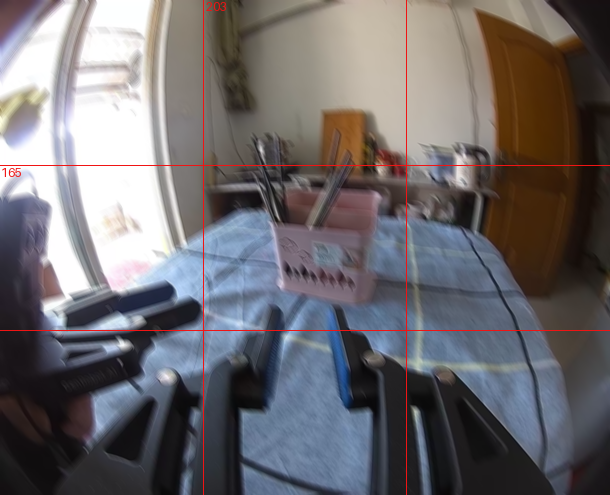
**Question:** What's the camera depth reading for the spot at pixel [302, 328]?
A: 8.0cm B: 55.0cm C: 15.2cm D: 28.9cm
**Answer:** D

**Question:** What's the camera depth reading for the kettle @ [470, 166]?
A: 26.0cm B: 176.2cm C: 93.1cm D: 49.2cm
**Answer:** C

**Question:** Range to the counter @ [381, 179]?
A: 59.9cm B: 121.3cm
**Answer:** B

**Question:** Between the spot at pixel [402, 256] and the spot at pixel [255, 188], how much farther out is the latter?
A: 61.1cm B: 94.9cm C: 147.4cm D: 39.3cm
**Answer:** B

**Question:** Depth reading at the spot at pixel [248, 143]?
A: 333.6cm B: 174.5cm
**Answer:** B

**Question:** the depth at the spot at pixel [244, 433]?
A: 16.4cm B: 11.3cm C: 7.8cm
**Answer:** A

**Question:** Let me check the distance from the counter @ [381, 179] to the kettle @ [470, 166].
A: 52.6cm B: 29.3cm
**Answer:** A

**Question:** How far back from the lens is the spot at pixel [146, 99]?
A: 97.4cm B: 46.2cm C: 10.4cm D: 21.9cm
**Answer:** A

